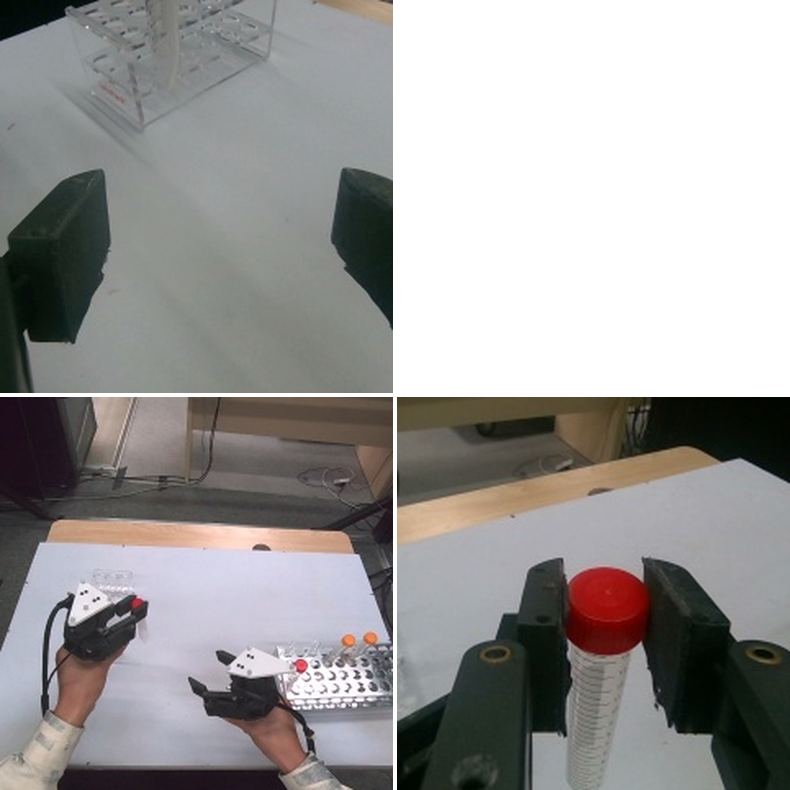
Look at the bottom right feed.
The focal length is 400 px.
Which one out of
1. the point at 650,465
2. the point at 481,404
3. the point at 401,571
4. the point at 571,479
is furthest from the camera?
the point at 481,404

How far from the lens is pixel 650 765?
0.833 feet

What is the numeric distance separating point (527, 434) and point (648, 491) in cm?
198.7

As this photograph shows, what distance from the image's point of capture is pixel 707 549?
17.30 inches

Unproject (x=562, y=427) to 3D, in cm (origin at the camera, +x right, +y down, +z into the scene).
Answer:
(-18.0, -94.9, 224.1)

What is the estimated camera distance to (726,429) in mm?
1249

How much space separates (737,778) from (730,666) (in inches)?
0.76

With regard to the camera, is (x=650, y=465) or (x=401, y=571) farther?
(x=650, y=465)

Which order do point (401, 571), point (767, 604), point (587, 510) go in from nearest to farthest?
point (401, 571), point (767, 604), point (587, 510)

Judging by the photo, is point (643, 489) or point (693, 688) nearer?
point (693, 688)

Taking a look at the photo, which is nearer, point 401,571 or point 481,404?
point 401,571

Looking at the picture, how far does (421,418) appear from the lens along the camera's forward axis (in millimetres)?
1348

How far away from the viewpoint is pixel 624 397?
1.713 metres

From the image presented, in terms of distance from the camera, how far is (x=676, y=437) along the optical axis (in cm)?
145.0

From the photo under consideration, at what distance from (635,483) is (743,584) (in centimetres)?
24.1

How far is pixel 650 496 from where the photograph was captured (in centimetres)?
50.9

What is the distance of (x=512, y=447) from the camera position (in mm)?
2120

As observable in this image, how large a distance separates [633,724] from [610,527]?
23.6 cm

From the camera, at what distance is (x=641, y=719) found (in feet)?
0.907

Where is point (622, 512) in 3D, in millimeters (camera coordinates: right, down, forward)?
(34, -95, 471)

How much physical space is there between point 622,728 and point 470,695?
0.226 m

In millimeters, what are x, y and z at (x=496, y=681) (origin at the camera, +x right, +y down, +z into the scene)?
(-16, 14, 64)

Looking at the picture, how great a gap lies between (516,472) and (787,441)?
122.8 centimetres
